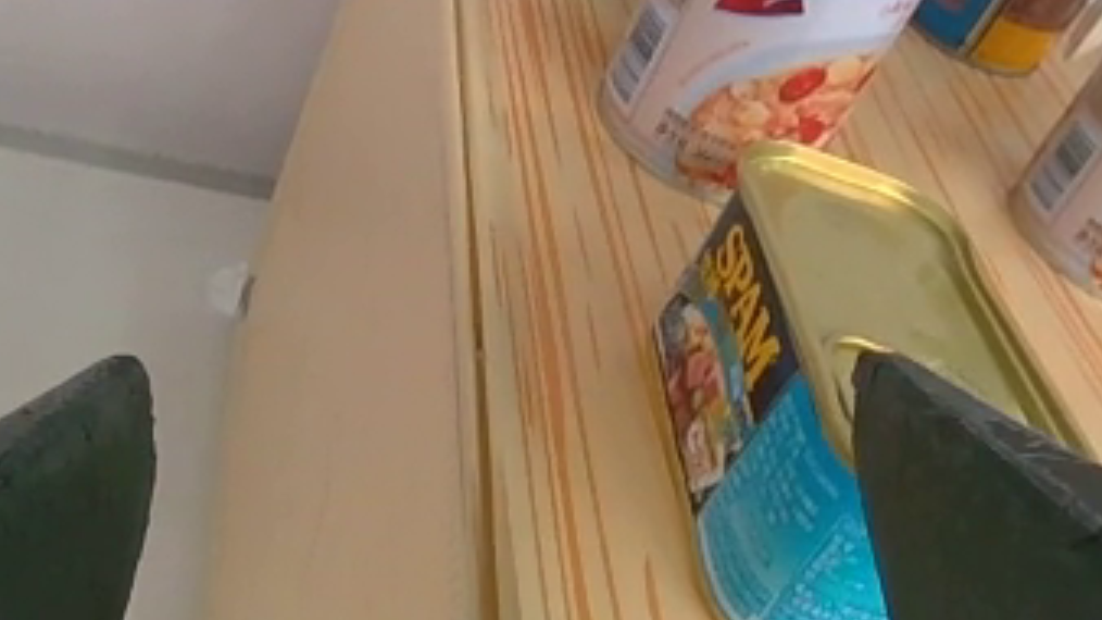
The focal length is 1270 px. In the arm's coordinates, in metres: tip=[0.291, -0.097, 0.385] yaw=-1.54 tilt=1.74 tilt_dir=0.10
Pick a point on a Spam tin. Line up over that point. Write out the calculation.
Spam tin: at (823, 265)
Spot straight below the gripper: below the image
Gap right in the image ≈ 0.073 m
Gap up in the image ≈ 0.078 m
Image right, in the arm's axes = (cos(yaw), sin(yaw)) = (cos(-1.54), sin(-1.54)) = (0.031, -1.000)
Image up, in the arm's axes = (-sin(yaw), cos(yaw)) = (1.000, 0.031)
Move = gap right * image right + gap up * image up = 0.073 * (0.031, -1.000) + 0.078 * (1.000, 0.031) = (0.080, -0.071) m
New position = tip + move = (0.291, -0.097) + (0.080, -0.071) = (0.371, -0.168) m
Distance to move = sqrt(0.080^2 + (-0.071)^2) = 0.107 m
Lined up before moving (within 0.02 m)? 0.107 >= 0.02, so no
